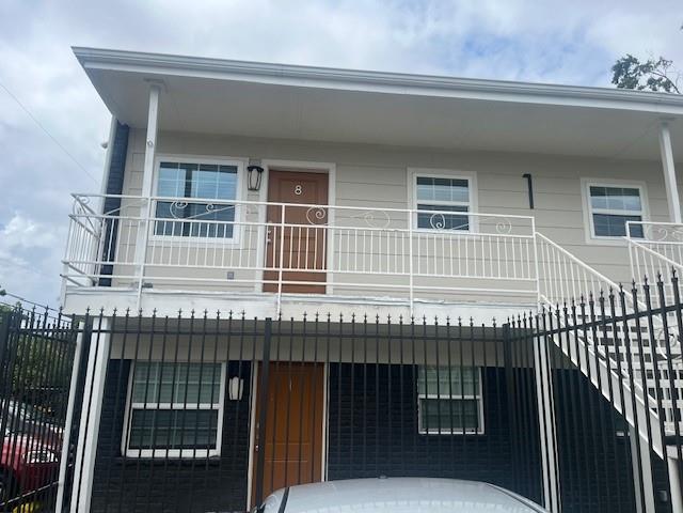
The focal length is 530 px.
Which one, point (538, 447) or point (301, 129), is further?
point (301, 129)

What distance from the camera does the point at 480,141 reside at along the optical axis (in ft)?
27.3

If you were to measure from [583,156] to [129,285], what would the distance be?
7281 mm

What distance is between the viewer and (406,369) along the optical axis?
7.70 meters

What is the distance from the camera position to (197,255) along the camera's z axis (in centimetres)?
758

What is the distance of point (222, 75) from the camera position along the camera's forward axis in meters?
6.69

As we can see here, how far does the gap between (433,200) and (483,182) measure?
2.87 feet

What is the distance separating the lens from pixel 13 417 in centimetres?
505

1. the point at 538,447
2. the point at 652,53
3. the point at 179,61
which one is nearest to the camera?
the point at 538,447

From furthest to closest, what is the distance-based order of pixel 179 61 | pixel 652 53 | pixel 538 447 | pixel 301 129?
pixel 652 53, pixel 301 129, pixel 179 61, pixel 538 447

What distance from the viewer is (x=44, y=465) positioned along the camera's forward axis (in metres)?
5.49

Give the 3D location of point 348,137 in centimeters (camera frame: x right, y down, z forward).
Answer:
(11, -185, 825)

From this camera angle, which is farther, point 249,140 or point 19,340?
point 249,140

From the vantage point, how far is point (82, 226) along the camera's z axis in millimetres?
6176

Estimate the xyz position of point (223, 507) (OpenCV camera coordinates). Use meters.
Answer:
(-1.54, 3.27, 6.93)

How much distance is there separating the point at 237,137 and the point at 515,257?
4.69m

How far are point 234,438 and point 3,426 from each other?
9.36ft

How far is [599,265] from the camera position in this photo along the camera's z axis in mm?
8266

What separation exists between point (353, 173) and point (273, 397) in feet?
11.7

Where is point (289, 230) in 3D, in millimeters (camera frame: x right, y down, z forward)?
(-781, -394, 8008)

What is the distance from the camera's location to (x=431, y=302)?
626 centimetres

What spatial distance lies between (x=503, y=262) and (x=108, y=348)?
18.4 feet

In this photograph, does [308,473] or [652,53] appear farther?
[652,53]
